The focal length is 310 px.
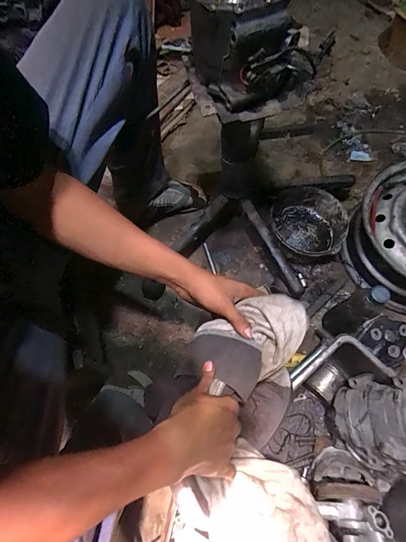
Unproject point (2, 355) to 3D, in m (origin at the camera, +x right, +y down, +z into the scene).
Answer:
(-0.257, 0.109, 0.404)

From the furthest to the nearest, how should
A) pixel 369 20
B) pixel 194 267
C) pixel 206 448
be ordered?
pixel 369 20, pixel 194 267, pixel 206 448

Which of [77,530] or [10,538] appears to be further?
[77,530]

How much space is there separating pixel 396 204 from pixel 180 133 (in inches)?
25.36

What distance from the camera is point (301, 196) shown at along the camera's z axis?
862 millimetres

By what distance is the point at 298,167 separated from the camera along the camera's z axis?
3.031 feet

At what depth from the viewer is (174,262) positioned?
17.90 inches

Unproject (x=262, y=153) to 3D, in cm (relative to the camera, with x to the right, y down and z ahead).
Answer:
(17.8, -34.8, 93.4)

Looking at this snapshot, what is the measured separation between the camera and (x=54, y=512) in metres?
0.261

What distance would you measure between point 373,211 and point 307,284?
0.227m

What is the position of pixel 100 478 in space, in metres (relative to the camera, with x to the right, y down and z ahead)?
(-0.093, 0.187, 0.285)

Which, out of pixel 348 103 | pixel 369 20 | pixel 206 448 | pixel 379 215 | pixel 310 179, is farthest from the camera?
pixel 369 20

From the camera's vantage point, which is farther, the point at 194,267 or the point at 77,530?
the point at 194,267

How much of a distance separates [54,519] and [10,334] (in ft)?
0.795

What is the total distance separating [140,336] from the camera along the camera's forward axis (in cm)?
77.1

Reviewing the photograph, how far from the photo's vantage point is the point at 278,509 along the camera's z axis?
450mm

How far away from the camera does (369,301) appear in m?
0.578

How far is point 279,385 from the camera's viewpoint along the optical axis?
1.829 ft

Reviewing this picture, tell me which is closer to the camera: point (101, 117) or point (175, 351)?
point (101, 117)

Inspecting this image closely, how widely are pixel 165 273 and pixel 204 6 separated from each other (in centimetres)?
33.5

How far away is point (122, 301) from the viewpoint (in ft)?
2.589

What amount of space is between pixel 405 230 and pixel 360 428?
16.84 inches

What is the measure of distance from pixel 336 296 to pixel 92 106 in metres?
0.647
